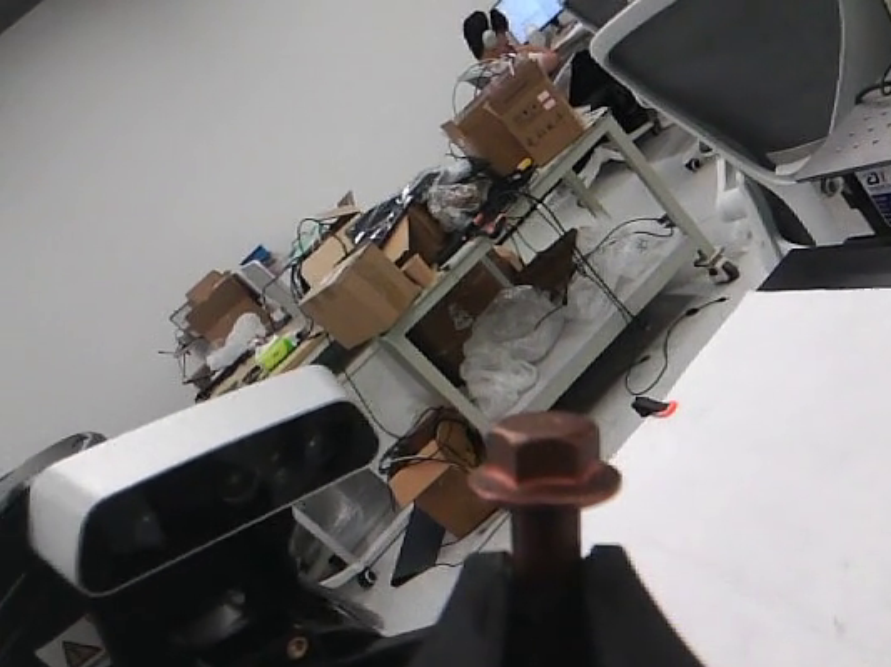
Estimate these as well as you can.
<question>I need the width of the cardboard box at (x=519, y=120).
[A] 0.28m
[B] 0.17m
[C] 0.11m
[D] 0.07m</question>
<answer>[A]</answer>
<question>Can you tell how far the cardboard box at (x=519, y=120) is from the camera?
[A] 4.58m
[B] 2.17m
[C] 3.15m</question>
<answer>[B]</answer>
